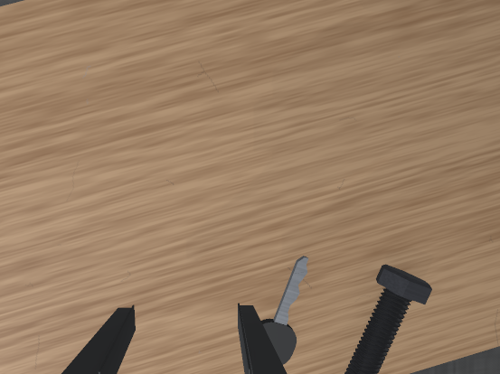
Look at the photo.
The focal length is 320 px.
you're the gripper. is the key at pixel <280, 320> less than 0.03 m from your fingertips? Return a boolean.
false
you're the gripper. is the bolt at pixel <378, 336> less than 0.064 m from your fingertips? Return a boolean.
false
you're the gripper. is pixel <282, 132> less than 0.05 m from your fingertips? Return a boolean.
false
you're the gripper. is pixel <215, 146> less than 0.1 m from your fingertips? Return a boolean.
true
